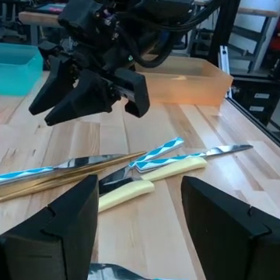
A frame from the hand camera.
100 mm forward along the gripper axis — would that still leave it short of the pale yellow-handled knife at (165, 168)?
Yes.

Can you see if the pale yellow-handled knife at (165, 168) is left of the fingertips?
No.

